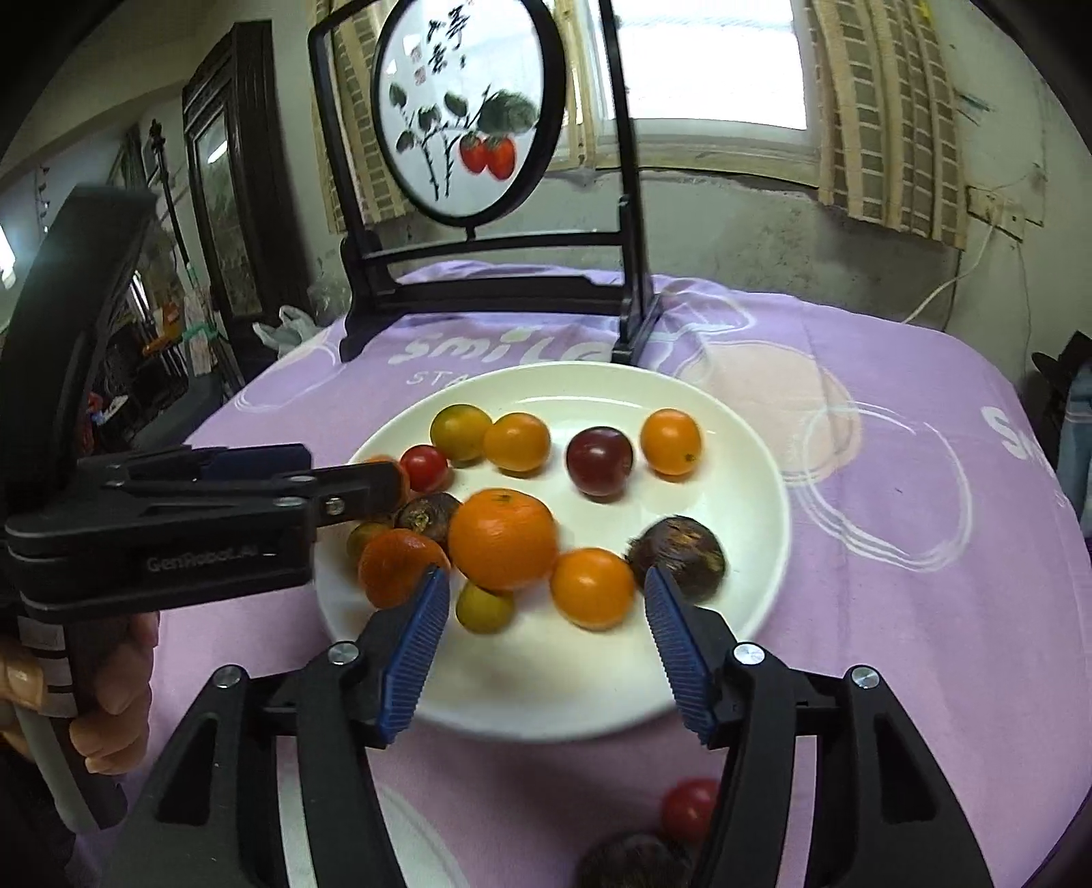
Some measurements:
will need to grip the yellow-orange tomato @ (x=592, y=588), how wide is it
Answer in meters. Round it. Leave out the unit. 0.04
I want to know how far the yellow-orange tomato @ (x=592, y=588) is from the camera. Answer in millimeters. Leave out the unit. 161
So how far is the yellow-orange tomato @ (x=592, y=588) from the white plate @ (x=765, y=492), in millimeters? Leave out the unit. 107
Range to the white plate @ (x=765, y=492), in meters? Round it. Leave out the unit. 0.20
